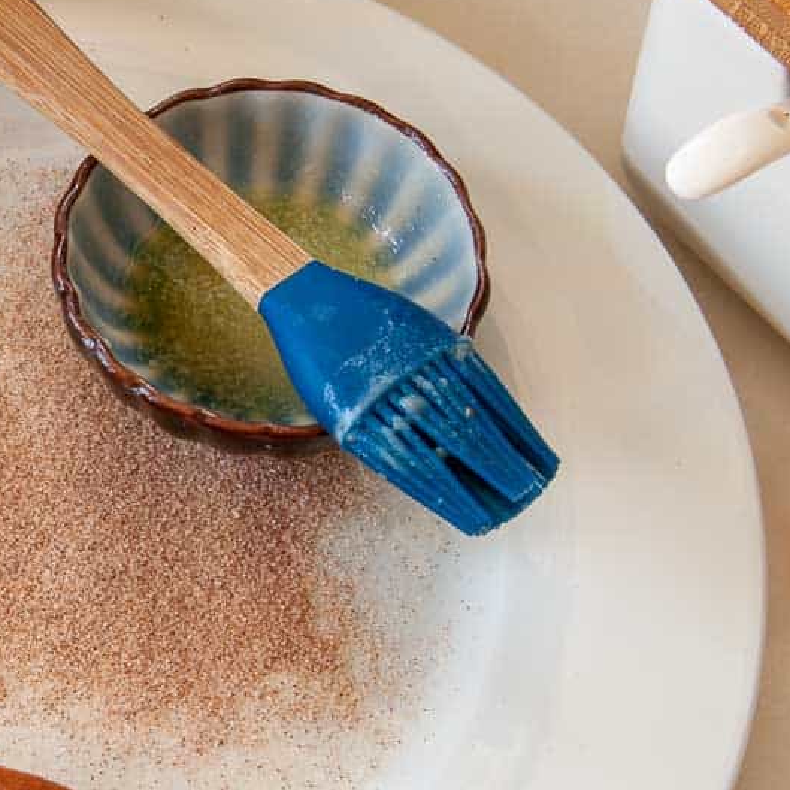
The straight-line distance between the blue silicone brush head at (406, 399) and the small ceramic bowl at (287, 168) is 76 millimetres.
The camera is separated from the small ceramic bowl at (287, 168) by 497 millimetres.
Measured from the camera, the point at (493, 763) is 453 millimetres away.
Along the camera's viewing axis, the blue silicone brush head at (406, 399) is 439 millimetres out.
